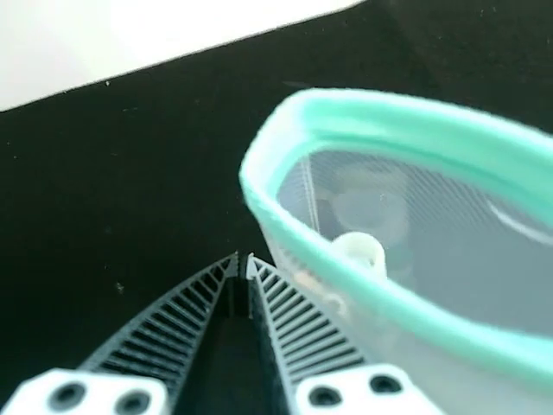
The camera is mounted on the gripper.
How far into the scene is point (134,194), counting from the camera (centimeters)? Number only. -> 28.9
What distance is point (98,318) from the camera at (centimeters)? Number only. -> 26.3
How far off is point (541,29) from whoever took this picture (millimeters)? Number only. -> 328
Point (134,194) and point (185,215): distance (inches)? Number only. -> 1.6
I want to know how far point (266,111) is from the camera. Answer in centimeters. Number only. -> 30.6
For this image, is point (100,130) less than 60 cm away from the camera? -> Yep
